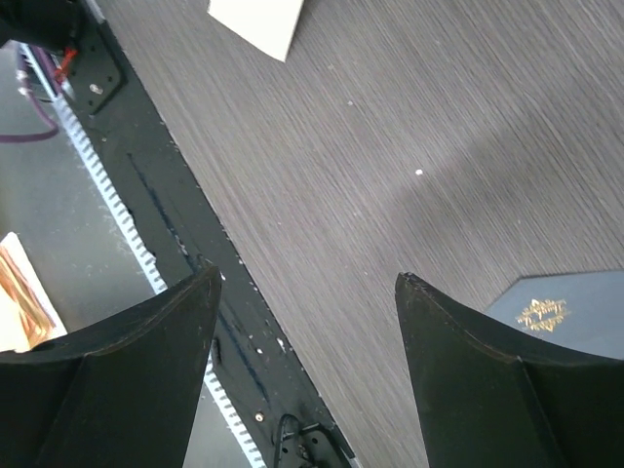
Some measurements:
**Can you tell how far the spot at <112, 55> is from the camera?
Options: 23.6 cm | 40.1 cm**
40.1 cm

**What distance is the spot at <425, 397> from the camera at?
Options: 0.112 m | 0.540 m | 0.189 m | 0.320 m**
0.112 m

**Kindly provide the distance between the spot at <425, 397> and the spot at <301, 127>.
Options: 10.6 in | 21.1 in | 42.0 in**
10.6 in

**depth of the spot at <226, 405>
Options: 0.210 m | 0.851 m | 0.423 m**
0.423 m

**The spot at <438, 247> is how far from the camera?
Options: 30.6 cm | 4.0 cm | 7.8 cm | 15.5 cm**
30.6 cm

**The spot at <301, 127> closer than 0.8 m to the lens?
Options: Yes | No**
Yes

